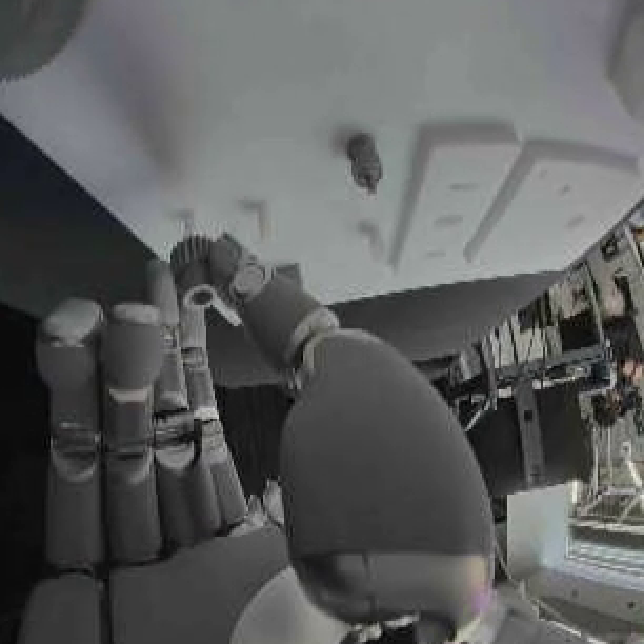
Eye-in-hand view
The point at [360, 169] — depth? around 11.7 centimetres
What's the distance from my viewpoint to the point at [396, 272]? around 24.2 centimetres
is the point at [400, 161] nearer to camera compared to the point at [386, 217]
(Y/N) Y
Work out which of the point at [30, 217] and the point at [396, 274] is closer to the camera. the point at [30, 217]
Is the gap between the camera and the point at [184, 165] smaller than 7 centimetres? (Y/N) N
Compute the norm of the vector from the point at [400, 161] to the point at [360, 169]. around 3.2 centimetres
